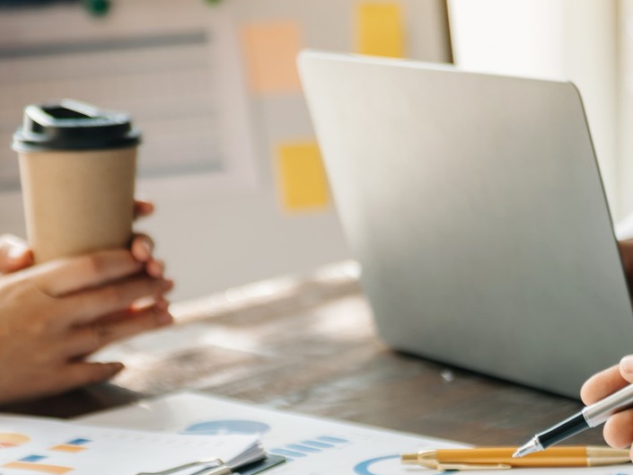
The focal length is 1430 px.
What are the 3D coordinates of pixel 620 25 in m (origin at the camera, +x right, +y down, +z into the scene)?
(0.64, -0.45, 3.04)

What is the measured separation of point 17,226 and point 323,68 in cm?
161

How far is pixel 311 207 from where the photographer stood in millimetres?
2923

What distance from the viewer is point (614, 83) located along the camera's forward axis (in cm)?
307

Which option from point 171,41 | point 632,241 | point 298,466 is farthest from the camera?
point 171,41

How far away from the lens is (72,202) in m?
1.15

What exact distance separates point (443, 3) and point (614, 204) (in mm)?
557

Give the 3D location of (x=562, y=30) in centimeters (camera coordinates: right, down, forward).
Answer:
(51, -43, 299)

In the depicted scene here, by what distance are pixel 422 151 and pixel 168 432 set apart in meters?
0.30

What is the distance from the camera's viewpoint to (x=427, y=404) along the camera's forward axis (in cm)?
112

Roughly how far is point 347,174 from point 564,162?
0.30 meters

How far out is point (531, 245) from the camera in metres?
1.07

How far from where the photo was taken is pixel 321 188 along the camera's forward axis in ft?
9.63

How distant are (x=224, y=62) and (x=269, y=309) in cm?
143

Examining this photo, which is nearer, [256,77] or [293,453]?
[293,453]

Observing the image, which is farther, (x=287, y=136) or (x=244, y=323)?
(x=287, y=136)

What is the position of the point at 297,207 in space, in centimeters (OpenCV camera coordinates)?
(-4, -6, 291)

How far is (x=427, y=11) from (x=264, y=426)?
2.07 metres

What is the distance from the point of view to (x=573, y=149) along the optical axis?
3.25 feet

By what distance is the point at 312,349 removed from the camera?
131cm

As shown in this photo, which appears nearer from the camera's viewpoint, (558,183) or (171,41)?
(558,183)

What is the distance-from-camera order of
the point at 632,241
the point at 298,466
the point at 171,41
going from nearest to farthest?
1. the point at 298,466
2. the point at 632,241
3. the point at 171,41

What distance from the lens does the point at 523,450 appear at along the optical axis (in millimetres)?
913
